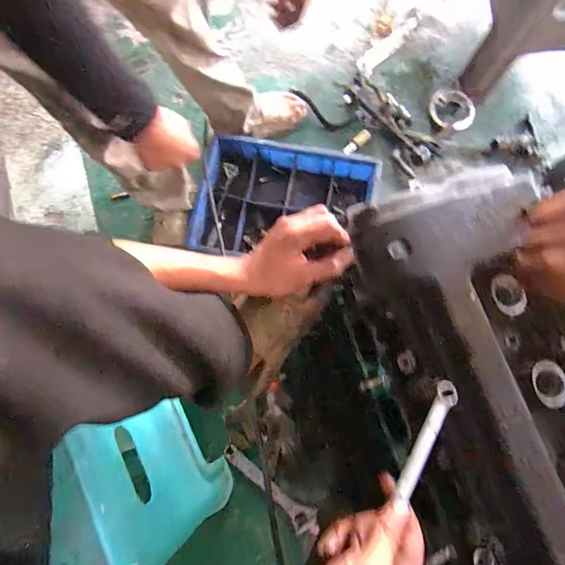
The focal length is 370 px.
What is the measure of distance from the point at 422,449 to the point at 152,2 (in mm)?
769

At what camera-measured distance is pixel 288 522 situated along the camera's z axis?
2.746 ft

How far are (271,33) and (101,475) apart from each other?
3.943 feet

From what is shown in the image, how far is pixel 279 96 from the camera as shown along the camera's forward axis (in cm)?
103.8

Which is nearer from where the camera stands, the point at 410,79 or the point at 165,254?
the point at 165,254

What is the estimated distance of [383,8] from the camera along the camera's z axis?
1151 mm

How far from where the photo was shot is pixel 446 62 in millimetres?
1091

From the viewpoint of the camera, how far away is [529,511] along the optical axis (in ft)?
1.083

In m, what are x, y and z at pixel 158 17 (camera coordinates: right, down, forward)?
(-0.222, -0.474, 0.666)

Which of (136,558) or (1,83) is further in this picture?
(1,83)

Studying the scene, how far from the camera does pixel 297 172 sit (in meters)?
0.993

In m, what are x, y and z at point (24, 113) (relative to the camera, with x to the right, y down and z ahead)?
(-0.760, -0.497, 1.095)

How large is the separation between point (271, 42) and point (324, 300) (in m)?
1.024

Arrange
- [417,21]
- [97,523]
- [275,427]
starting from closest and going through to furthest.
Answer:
[97,523], [275,427], [417,21]

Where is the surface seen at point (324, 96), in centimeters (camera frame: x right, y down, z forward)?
(12.3, -55.0, 109.8)

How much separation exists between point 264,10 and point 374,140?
0.542m

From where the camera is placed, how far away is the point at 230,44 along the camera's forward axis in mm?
1123

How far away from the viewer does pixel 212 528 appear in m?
0.862

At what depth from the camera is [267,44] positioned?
3.666 feet

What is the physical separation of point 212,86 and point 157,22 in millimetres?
202

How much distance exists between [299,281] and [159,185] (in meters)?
0.616

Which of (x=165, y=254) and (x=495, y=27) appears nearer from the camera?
(x=165, y=254)

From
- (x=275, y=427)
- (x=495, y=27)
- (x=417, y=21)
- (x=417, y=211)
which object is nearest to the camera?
(x=417, y=211)
